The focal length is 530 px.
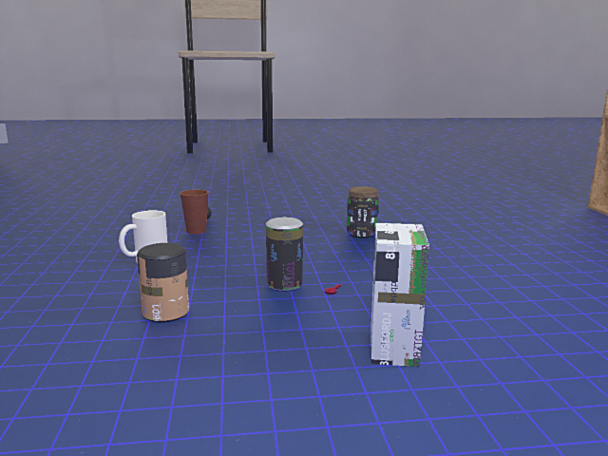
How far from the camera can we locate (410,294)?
68.3 cm

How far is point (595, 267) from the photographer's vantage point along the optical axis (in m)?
1.080

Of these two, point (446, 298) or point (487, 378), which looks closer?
point (487, 378)

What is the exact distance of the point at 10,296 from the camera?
0.922 meters

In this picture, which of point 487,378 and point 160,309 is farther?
point 160,309

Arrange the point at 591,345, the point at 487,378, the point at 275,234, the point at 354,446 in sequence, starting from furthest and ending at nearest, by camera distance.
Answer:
1. the point at 275,234
2. the point at 591,345
3. the point at 487,378
4. the point at 354,446

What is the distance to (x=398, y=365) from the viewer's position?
0.714 meters

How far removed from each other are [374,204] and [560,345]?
55.9 cm

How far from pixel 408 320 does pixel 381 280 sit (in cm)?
6.6

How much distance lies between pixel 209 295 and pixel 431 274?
0.430 meters

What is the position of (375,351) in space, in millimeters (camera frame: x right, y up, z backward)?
(96, -165, -712)

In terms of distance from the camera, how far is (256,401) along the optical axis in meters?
0.636

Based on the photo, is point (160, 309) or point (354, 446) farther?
point (160, 309)

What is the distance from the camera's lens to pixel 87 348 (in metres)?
0.754

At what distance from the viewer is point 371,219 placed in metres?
1.245

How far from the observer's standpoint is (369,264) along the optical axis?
108.7 cm

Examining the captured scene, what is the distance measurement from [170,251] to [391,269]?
1.153 feet

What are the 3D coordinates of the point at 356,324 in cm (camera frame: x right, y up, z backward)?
(8.2, -15.1, -83.0)

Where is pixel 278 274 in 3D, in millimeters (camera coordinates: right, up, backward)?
(-45, -82, -940)

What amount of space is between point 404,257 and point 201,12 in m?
2.414

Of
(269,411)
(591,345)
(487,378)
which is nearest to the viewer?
(269,411)

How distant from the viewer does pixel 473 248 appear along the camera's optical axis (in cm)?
119.1

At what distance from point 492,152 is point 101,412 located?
2.378 metres
